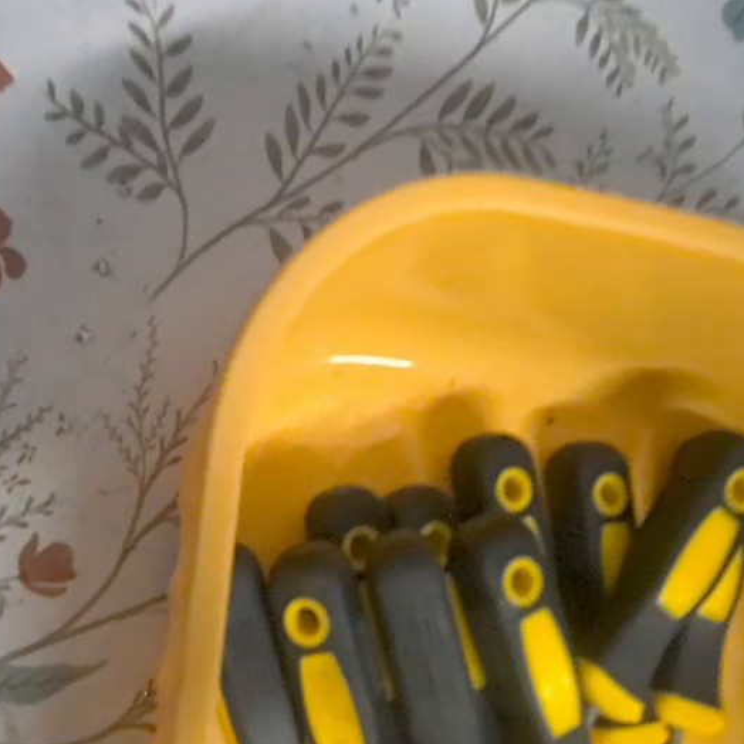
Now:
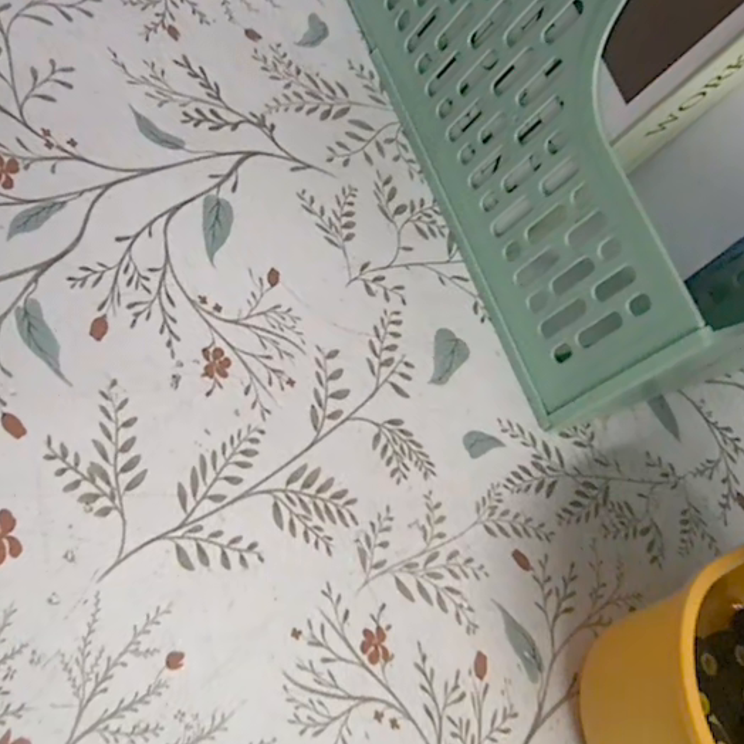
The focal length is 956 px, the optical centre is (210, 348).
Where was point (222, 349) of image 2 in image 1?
out of view
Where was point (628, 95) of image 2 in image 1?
out of view
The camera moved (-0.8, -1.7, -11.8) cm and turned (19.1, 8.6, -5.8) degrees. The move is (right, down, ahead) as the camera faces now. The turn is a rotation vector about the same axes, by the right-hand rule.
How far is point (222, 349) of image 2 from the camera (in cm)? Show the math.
Same point in image 1: out of view, so can't triangulate
Estimated depth ≈ 36.0 cm
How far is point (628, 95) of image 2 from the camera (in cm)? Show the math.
Same point in image 1: out of view, so can't triangulate
Estimated depth ≈ 36.4 cm
